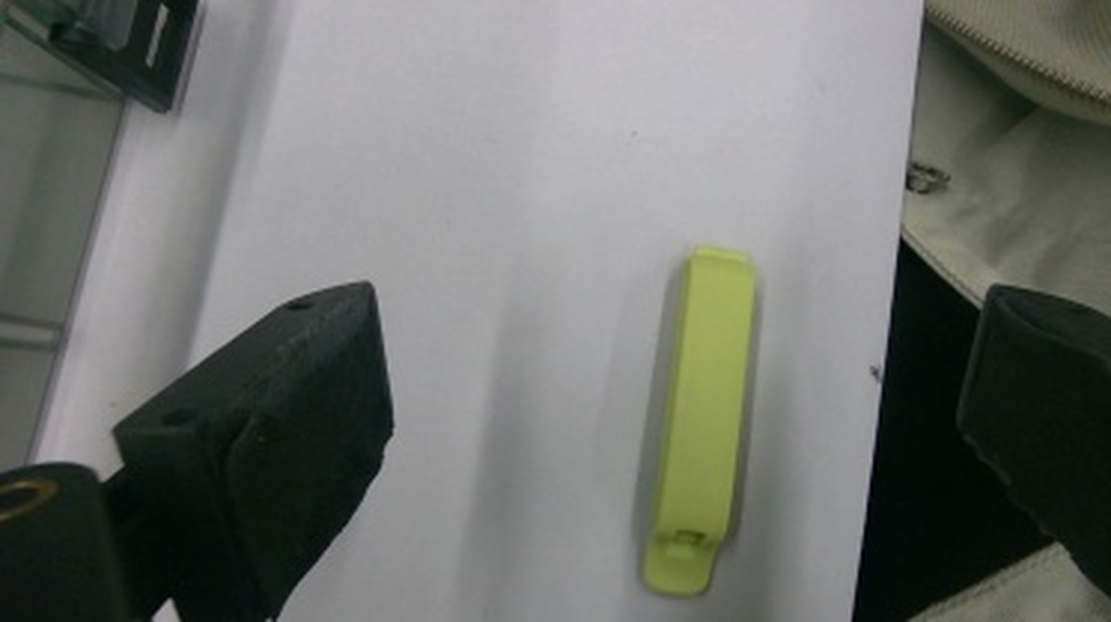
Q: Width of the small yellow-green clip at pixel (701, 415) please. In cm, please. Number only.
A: 1.5
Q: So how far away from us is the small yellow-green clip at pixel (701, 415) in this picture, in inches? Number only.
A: 4.9
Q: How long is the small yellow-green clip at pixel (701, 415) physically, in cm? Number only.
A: 6.8
